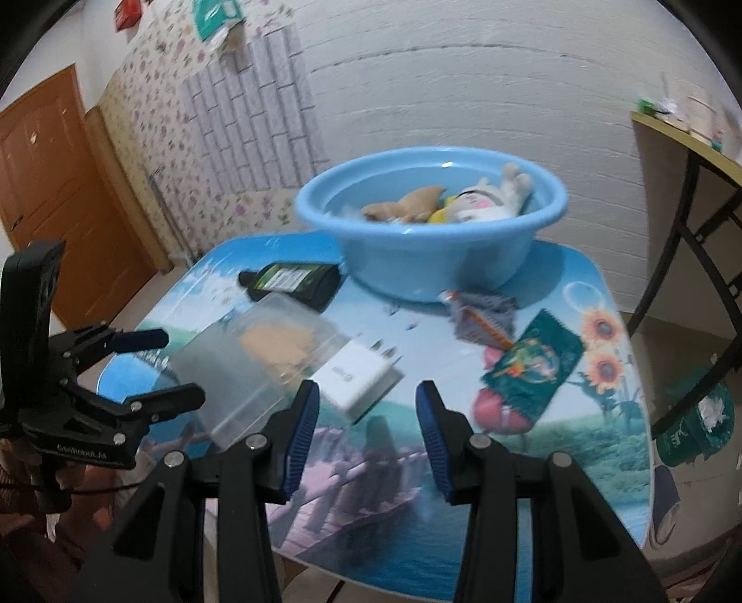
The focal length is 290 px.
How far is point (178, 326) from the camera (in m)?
0.299
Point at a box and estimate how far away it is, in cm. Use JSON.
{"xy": [260, 366], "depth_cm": 19.5}
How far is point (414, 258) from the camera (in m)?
0.195
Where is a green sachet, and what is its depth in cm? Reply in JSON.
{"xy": [533, 366], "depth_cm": 17.2}
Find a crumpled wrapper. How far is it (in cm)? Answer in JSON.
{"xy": [483, 321], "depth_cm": 19.1}
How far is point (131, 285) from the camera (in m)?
1.594
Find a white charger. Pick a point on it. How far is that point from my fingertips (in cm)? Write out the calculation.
Where the fingertips would meet: at (370, 391), depth ≈ 12.9 cm
White charger: at (359, 376), depth ≈ 17.6 cm
Ahead = object depth - fingertip depth = 17.6 - 12.9 = 4.7 cm
Right of the fingertips ≈ -0.7 cm
Down from the fingertips ≈ 0.4 cm
Distance = √(ahead² + right² + down²) = √(4.7² + (-0.7)² + 0.4²) = 4.8 cm
